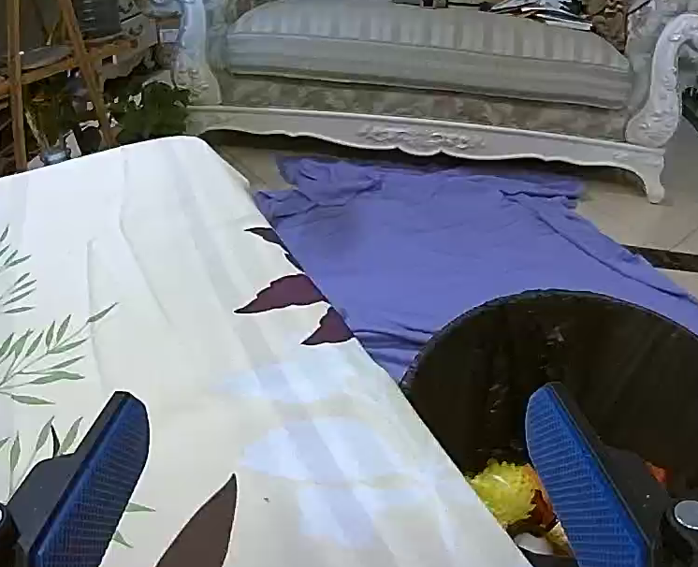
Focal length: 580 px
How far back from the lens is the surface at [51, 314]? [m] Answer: 0.300 metres
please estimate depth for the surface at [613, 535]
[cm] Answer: 7.7 centimetres
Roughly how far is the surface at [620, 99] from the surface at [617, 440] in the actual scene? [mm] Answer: 1423 millimetres
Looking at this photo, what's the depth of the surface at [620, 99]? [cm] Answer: 153.3 centimetres
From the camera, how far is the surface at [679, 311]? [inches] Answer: 49.5 inches
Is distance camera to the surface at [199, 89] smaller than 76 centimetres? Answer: no
